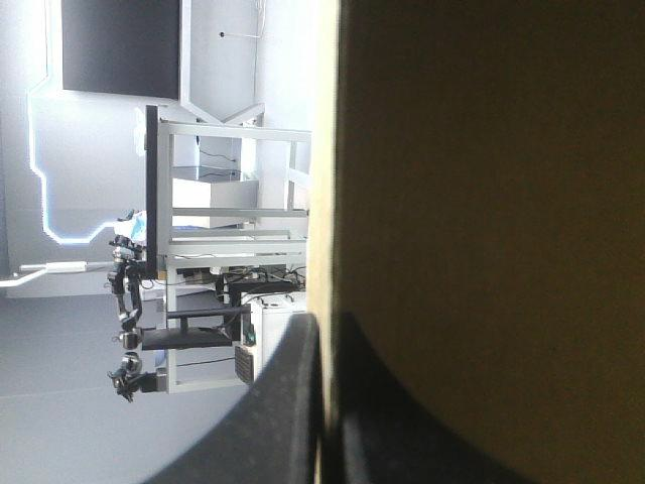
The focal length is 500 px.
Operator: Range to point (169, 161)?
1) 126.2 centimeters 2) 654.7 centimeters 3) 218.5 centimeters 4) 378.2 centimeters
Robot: 3
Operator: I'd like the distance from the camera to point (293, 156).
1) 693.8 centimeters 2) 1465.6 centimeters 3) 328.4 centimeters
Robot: 3
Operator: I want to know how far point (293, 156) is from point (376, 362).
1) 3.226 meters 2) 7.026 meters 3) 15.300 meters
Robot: 1
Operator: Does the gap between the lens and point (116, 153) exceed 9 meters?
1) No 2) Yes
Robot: 1
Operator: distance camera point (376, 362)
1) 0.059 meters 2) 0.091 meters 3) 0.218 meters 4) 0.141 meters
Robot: 2
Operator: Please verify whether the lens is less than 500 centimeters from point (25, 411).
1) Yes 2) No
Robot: 1
